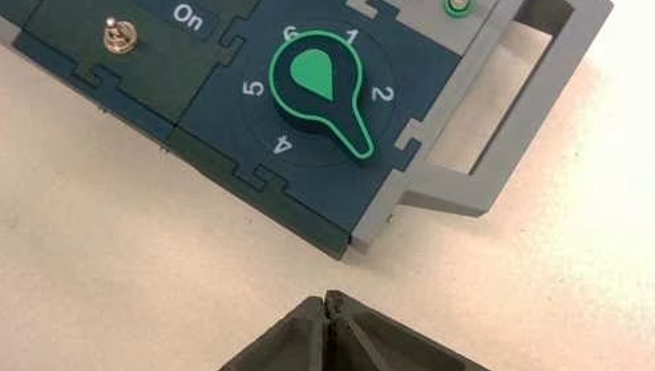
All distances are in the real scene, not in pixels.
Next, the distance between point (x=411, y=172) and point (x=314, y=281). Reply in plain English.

Roughly 111 mm.

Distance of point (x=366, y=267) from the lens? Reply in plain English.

It's 340 mm away.

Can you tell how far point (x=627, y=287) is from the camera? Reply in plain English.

I'd estimate 334 mm.

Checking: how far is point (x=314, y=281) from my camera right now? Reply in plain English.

It's roughly 340 mm from the lens.

